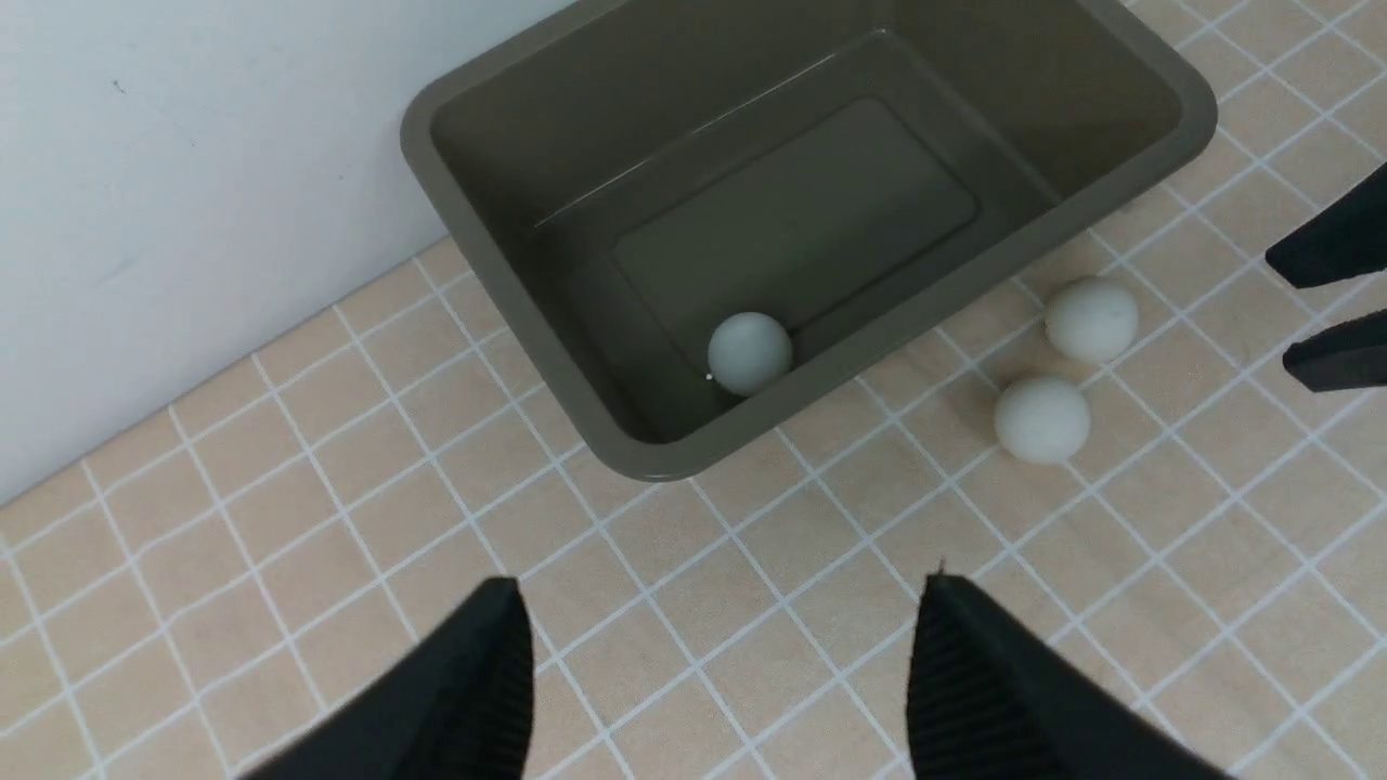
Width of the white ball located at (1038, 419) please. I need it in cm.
4.0
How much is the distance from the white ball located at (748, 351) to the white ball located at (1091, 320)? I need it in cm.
15.5
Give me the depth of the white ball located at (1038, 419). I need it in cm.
42.5
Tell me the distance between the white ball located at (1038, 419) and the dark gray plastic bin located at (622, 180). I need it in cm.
25.7
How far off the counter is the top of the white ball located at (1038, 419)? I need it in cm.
3.6
